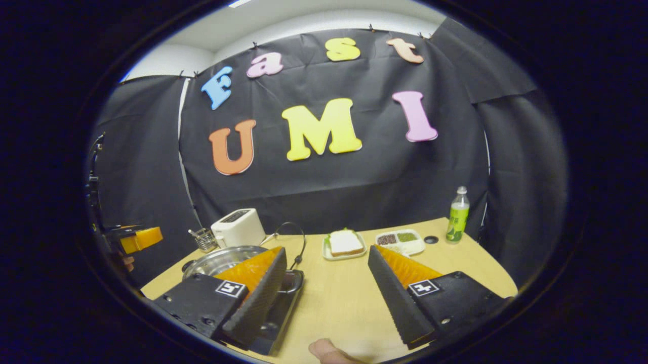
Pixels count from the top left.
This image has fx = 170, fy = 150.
- the worktop @ 349,298 observed depth: 301 millimeters
- the surface at 246,104 depth from viewpoint: 749 millimeters
- distance from camera to the surface at 258,293: 70 millimeters
- the surface at 336,260 vs the surface at 436,154 closest: the surface at 336,260
- depth of the surface at 410,281: 76 millimeters
- the surface at 281,202 camera distance: 806 millimeters
- depth of the surface at 201,227: 769 millimeters
